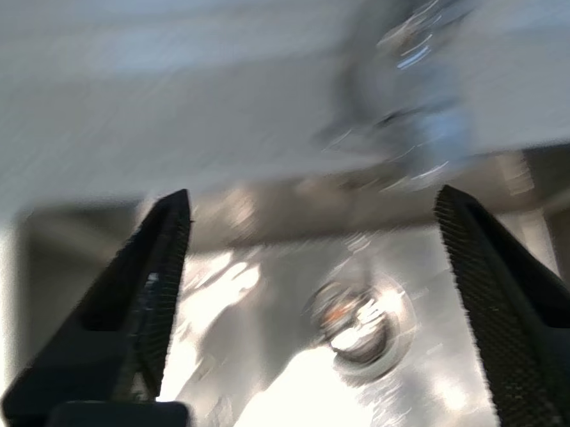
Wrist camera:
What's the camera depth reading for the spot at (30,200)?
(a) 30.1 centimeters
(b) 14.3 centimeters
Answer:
(a)
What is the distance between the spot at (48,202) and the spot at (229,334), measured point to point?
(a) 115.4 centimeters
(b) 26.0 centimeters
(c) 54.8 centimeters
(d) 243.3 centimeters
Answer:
(b)
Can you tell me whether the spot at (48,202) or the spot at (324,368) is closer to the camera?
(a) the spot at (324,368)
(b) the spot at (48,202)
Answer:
(b)
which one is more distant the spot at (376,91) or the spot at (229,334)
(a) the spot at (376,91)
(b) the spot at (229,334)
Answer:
(b)
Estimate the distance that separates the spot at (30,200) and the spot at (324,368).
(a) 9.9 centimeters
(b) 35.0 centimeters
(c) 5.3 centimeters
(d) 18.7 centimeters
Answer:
(b)
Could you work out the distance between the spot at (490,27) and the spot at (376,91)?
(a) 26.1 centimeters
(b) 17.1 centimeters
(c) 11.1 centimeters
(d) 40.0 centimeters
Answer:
(b)
